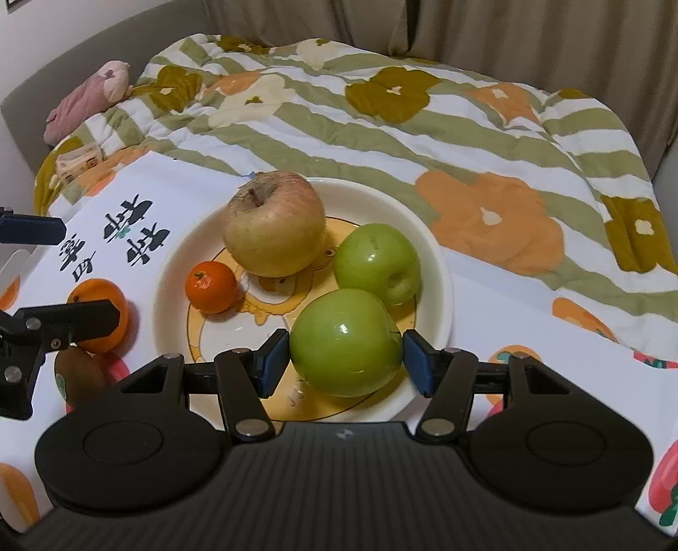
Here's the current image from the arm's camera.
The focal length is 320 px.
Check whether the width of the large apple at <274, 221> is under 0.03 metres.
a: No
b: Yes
a

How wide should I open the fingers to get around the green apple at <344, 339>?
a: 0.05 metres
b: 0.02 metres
a

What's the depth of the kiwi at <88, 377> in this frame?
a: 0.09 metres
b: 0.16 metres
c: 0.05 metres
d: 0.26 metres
b

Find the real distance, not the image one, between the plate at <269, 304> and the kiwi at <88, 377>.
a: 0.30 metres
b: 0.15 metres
b

